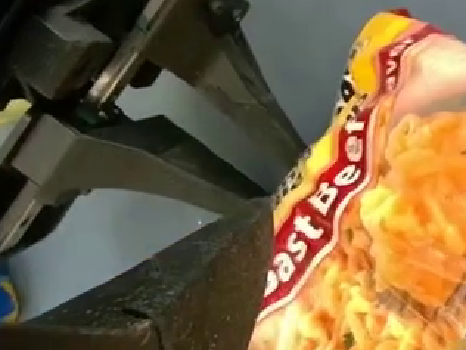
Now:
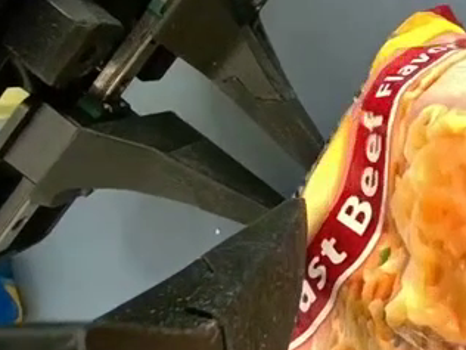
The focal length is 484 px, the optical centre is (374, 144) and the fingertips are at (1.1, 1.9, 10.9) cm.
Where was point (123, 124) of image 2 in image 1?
[117, 130]
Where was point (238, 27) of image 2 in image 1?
[216, 39]
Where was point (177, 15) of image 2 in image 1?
[161, 31]
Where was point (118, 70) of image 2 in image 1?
[111, 80]
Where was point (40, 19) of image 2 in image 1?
[38, 41]
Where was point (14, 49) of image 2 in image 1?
[17, 67]
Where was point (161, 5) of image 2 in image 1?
[147, 22]
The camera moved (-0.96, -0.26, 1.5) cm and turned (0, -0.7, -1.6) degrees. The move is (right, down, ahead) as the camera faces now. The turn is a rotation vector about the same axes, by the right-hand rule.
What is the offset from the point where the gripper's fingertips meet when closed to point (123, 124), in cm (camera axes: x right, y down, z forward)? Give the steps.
Same point in image 1: (117, 130)
Lens distortion: small
With the camera's turn undone = (117, 130) rotated by (0, 0.7, 1.6) degrees = (125, 123)
Parallax in x = 125 - 123 = 2 px, too small to triangulate
Depth ≈ 14.6 cm
Right of the camera = (x - centre x) · depth / focal length = (123 - 374) · 14.6 / 484 = -7.6 cm
Down from the camera = (y - centre y) · depth / focal length = (124 - 144) · 14.6 / 484 = -0.6 cm
Offset = (right, down, depth) - fingertips = (-7.6, -0.6, 14.6) - (1.1, 1.9, 10.9) = (-8.7, -2.5, 3.7) cm
If I closed now, would that point be between the fingertips? no
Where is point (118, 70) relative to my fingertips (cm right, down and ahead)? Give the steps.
Same point in image 1: (111, 80)
Lens distortion: small
With the camera's turn undone = (111, 80) rotated by (0, 0.7, 1.6) degrees = (120, 73)
Parallax in y = 73 - 70 = 3 px, too small to triangulate
Depth ≈ 14.4 cm
Right of the camera = (x - centre x) · depth / focal length = (118 - 374) · 14.4 / 484 = -7.6 cm
Down from the camera = (y - centre y) · depth / focal length = (70 - 144) · 14.4 / 484 = -2.2 cm
Offset = (right, down, depth) - fingertips = (-7.6, -2.2, 14.4) - (1.1, 1.9, 10.9) = (-8.7, -4.1, 3.5) cm
If I closed now, would that point be between the fingertips? no
